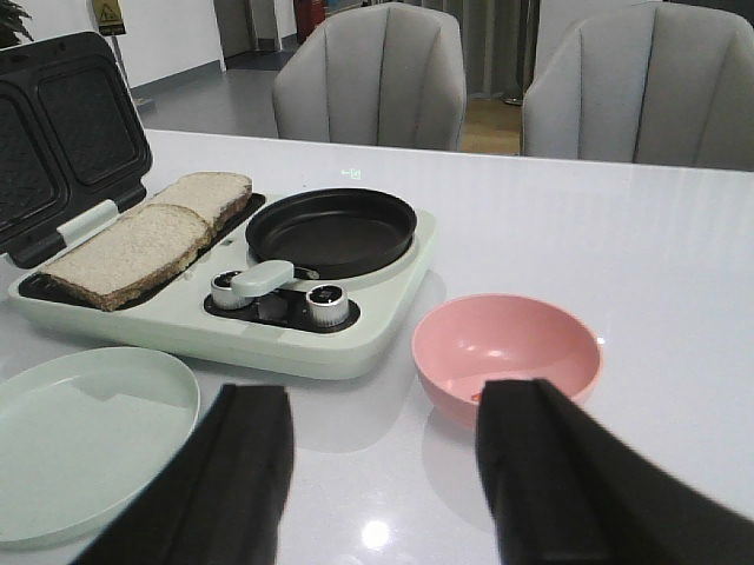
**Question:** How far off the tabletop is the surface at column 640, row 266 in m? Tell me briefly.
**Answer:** Its height is 0.000 m.

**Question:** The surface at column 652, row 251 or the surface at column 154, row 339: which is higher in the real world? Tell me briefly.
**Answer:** It's the surface at column 154, row 339.

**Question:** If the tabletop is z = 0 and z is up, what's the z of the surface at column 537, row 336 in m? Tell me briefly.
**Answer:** It's 0.036 m up.

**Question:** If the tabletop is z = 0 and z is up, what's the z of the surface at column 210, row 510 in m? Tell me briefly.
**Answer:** Its height is 0.256 m.

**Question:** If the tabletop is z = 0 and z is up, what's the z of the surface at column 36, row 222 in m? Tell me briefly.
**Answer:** It's 0.092 m up.

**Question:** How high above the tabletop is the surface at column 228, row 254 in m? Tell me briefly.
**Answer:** It's 0.059 m up.

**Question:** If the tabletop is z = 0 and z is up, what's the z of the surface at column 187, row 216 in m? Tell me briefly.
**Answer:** Its height is 0.081 m.

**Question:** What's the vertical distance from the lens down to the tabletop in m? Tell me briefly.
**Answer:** It's 0.320 m up.

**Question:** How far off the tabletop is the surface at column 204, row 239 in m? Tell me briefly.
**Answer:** It's 0.071 m up.

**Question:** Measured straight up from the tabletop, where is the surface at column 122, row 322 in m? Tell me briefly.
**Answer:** Its height is 0.051 m.

